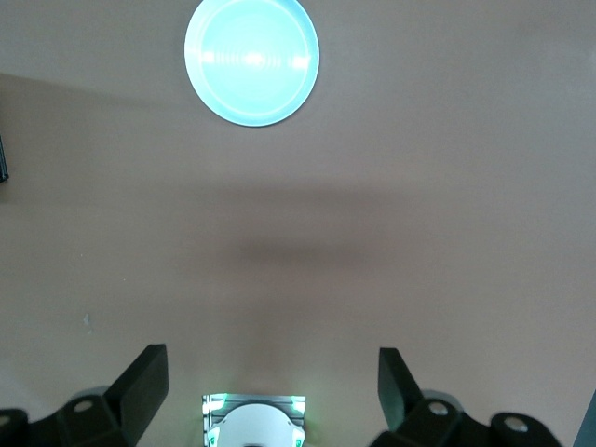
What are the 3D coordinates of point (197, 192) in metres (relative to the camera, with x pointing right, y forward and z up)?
(-0.161, 0.565, 0.051)

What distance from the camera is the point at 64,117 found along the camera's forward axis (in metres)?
0.525

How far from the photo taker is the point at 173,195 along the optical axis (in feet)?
1.854

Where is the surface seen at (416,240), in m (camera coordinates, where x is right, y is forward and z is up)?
(0.195, 0.602, -0.026)

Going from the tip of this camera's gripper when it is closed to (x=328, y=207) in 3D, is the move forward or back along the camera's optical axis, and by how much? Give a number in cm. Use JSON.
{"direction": "forward", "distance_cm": 41.6}

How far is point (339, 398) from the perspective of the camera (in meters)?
0.695

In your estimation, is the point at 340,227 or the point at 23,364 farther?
the point at 23,364

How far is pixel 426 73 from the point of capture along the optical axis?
20.64 inches

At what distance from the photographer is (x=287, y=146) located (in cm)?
54.9

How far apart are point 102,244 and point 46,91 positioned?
0.784 feet

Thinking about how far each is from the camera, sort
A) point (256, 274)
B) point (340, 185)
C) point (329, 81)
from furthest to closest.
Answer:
1. point (256, 274)
2. point (340, 185)
3. point (329, 81)

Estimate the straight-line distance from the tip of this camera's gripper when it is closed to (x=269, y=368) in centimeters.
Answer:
54.7

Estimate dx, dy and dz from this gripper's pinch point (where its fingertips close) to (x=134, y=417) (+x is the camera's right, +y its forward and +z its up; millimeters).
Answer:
(-45, -44, -5)

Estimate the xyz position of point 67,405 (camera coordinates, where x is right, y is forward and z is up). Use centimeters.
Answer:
(-6.8, 10.4, -5.3)

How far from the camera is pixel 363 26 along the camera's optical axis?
0.504 metres

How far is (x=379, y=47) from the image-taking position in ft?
1.680

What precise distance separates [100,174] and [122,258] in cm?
14.0

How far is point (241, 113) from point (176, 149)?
0.375 feet

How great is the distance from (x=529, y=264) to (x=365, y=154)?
1.164 ft

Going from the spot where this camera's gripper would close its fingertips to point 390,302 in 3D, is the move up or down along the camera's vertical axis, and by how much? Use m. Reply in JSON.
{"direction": "down", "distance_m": 0.077}

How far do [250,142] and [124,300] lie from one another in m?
0.349

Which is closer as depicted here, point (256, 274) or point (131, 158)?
point (131, 158)

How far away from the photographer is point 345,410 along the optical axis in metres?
0.705

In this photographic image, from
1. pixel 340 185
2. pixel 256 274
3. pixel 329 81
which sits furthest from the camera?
pixel 256 274

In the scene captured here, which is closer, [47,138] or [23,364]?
[47,138]

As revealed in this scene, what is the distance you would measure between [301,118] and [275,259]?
23.0cm

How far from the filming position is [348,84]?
526 millimetres
